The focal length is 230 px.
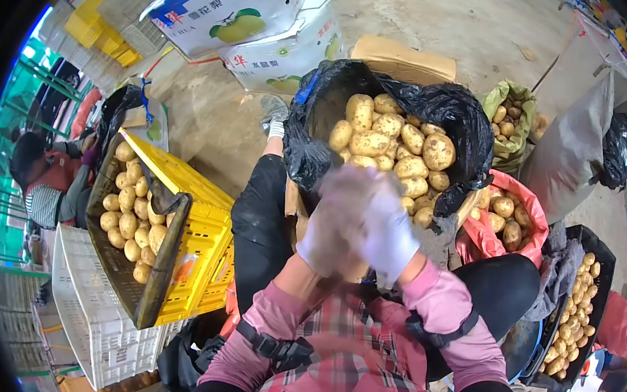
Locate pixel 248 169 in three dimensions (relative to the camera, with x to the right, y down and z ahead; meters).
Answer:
(-0.279, -0.117, 0.969)

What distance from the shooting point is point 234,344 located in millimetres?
284

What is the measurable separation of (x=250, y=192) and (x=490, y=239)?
640mm

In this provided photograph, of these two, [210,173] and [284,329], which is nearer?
[284,329]

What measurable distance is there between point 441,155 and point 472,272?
323 millimetres

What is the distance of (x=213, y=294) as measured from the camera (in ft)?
2.410

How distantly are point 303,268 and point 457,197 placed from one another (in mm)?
372

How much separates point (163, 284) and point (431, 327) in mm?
563

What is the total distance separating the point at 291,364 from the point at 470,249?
640 millimetres

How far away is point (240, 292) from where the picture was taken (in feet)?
1.646

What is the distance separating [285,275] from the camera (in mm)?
321

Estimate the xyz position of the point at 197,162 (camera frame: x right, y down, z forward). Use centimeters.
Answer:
(-55.8, -16.9, 101.7)

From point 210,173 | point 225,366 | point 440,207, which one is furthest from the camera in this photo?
point 210,173

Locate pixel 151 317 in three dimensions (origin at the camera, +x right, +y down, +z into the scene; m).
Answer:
(-0.436, 0.297, 0.437)

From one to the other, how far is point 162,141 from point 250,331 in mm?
1171

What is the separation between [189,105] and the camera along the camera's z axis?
3.800 feet

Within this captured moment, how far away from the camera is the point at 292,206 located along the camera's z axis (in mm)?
468

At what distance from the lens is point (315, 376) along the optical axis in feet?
0.746

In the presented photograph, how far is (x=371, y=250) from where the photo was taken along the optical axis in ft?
0.881

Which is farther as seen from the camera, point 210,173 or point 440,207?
point 210,173

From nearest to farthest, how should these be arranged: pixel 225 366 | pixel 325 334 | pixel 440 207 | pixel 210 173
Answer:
pixel 225 366 → pixel 325 334 → pixel 440 207 → pixel 210 173

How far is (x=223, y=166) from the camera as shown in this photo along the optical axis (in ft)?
3.204

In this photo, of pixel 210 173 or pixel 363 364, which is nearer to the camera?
pixel 363 364
